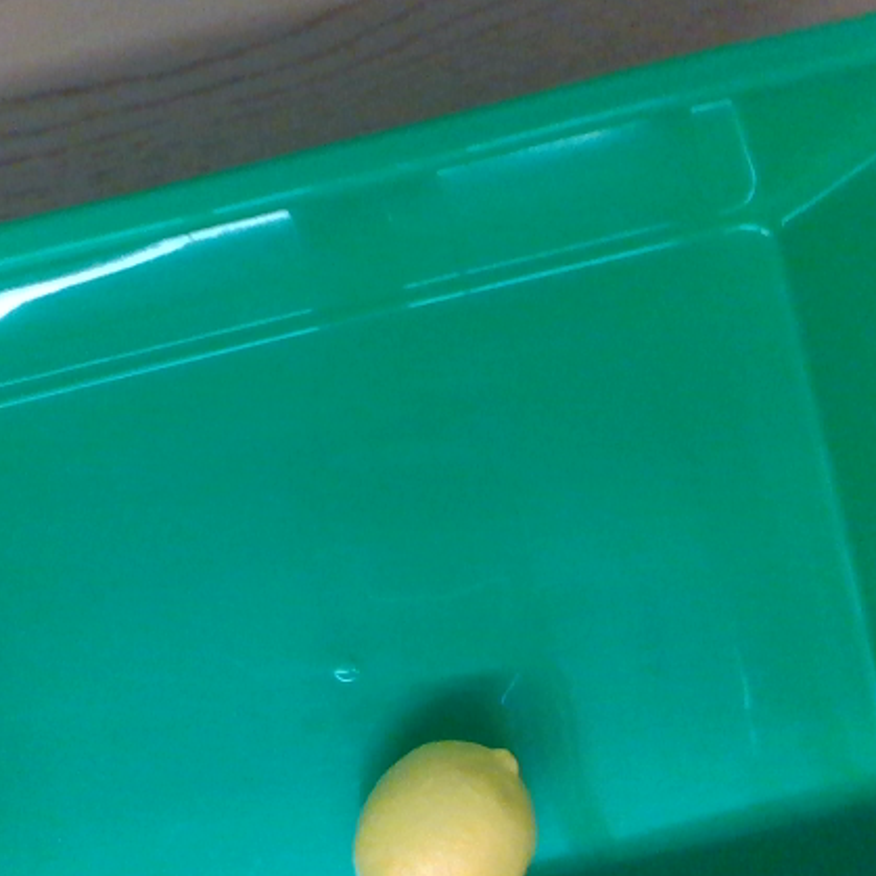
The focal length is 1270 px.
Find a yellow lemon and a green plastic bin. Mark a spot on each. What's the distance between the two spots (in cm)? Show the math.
Yellow lemon: at (446, 837), depth ≈ 38.4 cm
Green plastic bin: at (312, 258), depth ≈ 35.5 cm
Difference in the image plane ≈ 17.4 cm
Depth difference = 38.4 - 35.5 = 2.9 cm
Straight-line distance = √(difference in the image plane² + depth difference²) = √(17.4² + 2.9²) = 17.6 cm
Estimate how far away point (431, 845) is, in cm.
38.5
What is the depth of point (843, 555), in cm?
42.9
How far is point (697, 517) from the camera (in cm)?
42.9
